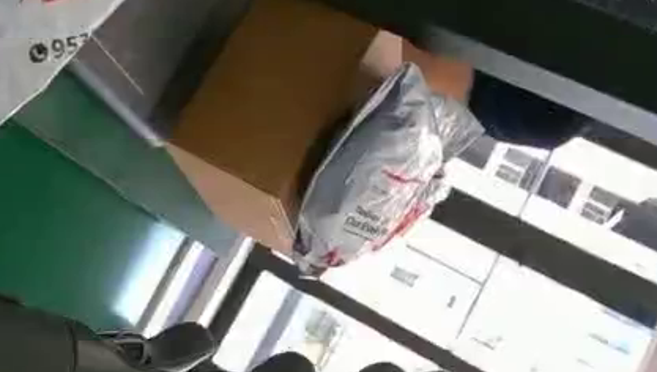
the spot at (x=334, y=71) depth from viewpoint (centimeters)	53
direct distance the spot at (x=232, y=156)–the spot at (x=443, y=24) (centimeters)	18
distance the spot at (x=582, y=16) to the spot at (x=642, y=60) (centimeters)	5
distance from camera to the spot at (x=232, y=156) (centimeters)	52
the spot at (x=443, y=24) camera range (centimeters)	46
the spot at (x=334, y=71) / the spot at (x=653, y=100) distance (centimeters)	22
depth reading for the spot at (x=642, y=60) (centimeters)	43
measured depth of the spot at (x=336, y=81) (centimeters)	53
